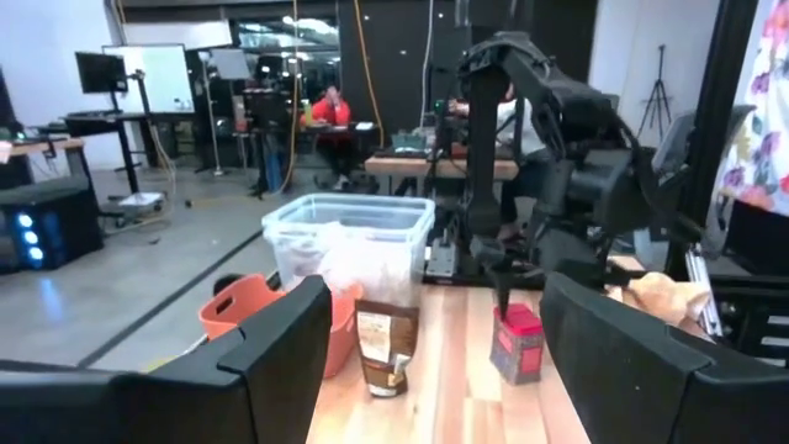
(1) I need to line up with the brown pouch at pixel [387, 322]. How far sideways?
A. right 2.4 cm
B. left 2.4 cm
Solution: B
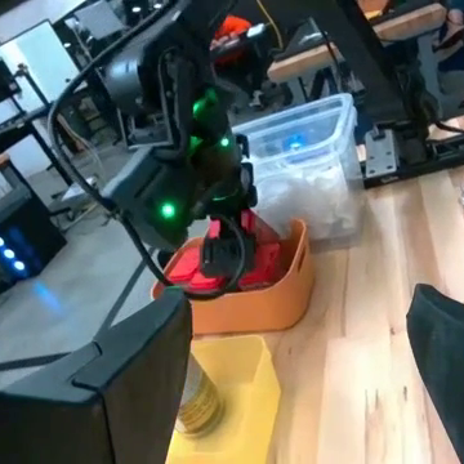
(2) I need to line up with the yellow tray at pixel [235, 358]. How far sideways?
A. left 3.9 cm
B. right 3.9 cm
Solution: A
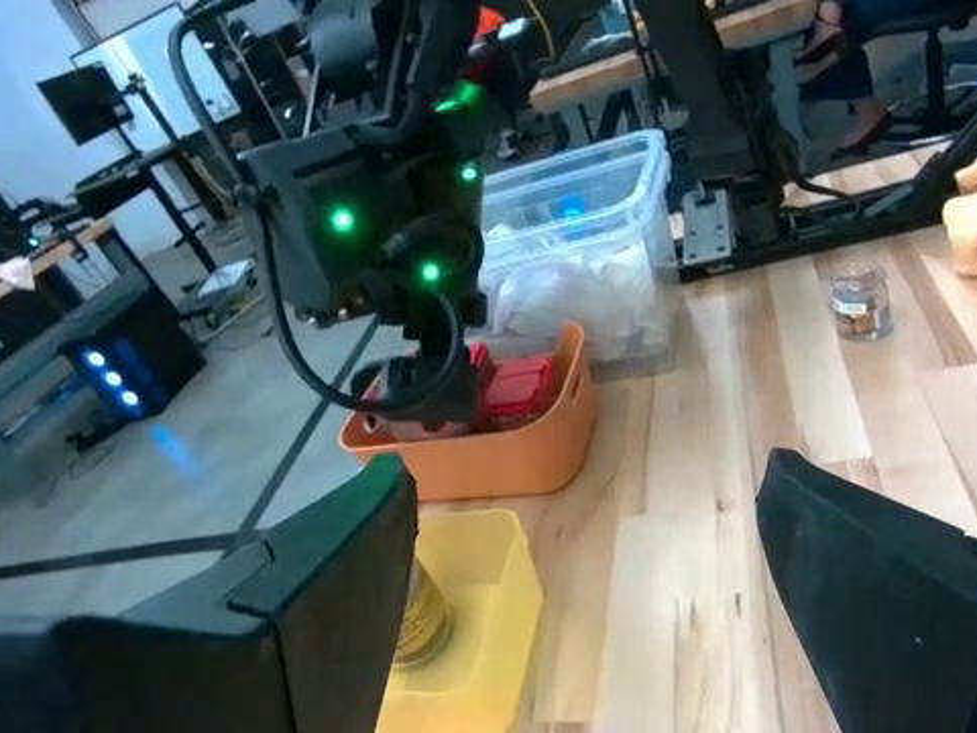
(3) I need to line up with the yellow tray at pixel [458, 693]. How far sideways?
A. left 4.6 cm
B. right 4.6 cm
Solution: A
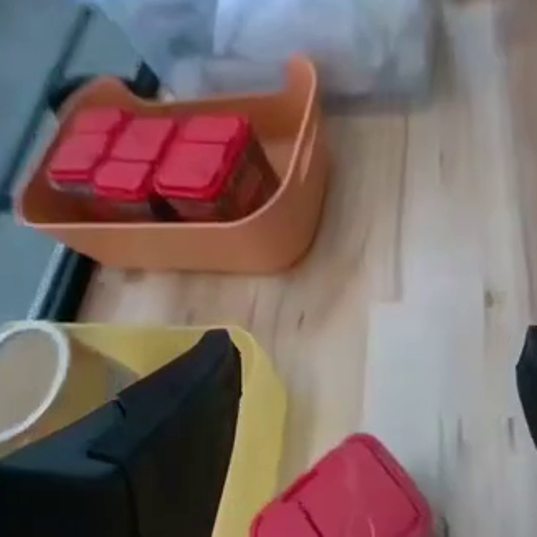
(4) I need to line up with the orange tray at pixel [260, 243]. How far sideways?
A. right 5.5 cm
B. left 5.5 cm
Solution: B
